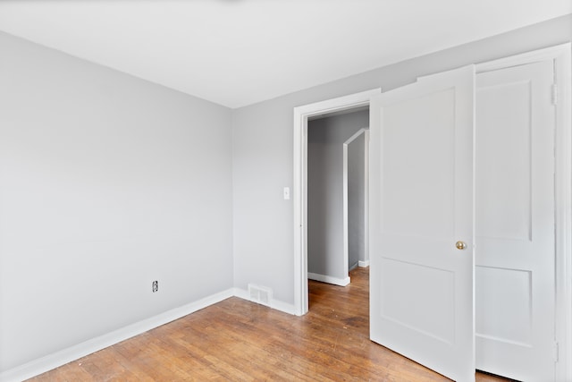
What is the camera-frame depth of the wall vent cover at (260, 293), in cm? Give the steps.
Edges: (247, 292), (271, 297)
Actual size across the line of sight ≈ 28.0 cm
Size in pixels = sqrt((271 - 247)^2 + (297 - 292)^2) = 25 px
Focal length ≈ 280 px
Distance = focal length * actual size / size in pixels = 280 * 28.0 / 25 = 313.6 cm
